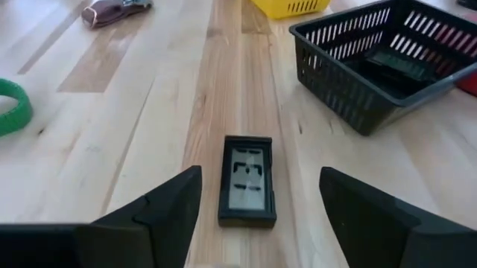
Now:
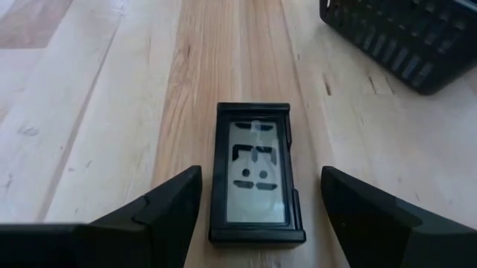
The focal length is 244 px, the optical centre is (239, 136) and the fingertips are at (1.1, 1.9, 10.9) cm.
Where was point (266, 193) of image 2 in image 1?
[254, 192]
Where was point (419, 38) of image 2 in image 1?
[354, 100]
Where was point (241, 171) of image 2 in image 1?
[239, 179]
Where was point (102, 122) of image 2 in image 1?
[145, 145]
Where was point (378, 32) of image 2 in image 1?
[332, 94]
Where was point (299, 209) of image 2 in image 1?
[274, 202]
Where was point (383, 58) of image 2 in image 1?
[338, 110]
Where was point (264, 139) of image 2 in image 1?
[254, 159]
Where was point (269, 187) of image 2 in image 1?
[256, 189]
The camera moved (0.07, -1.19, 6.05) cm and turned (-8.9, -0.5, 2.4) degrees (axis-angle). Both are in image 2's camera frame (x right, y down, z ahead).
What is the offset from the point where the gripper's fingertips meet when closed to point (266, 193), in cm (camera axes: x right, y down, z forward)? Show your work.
Same point in image 1: (254, 192)
Lens distortion: small
Without the rotation = (254, 192) rotated by (8.9, 0.5, -2.4) degrees = (257, 153)
Parallax in y = 153 - 193 = -40 px
Pixels from centre = 153 - 136 = 17 px
Depth = (focal length × move down - pixels from centre × move ahead) / parallax = (244 × (-1.19) - 17 × 6.05) / (-40) = (-290.36 - 102.85) / (-40) = -393.21 / (-40) = 9.8 cm
Right of the camera = (x - centre x) × depth / focal length = (266 - 239) × 9.8 / 244 = 1.1 cm
Down from the camera = (y - centre y) × depth / focal length = (193 - 136) × 9.8 / 244 = 2.3 cm
Offset = (right, down, depth) - fingertips = (1.1, 2.3, 9.8) - (1.1, 1.9, 10.9) = (0.0, 0.4, -1.1) cm
Between the fingers? yes
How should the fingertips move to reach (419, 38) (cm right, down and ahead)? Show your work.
Same point in image 1: (354, 100)
Lens distortion: small
Without the rotation = (354, 100) rotated by (8.9, 0.5, -2.4) degrees = (359, 55)
Parallax in x = 359 - 419 = -60 px
Pixels from centre = 359 - 239 = 120 px
Depth = (focal length × move right - pixels from centre × move ahead) / parallax = (244 × 0.07 - 120 × 6.05) / (-60) = (17.08 - 726) / (-60) = -708.92 / (-60) = 11.8 cm
Right of the camera = (x - centre x) × depth / focal length = (419 - 239) × 11.8 / 244 = 8.7 cm
Down from the camera = (y - centre y) × depth / focal length = (38 - 136) × 11.8 / 244 = -4.7 cm
Offset = (right, down, depth) - fingertips = (8.7, -4.7, 11.8) - (1.1, 1.9, 10.9) = (7.6, -6.6, 0.9) cm
Between the fingers? no
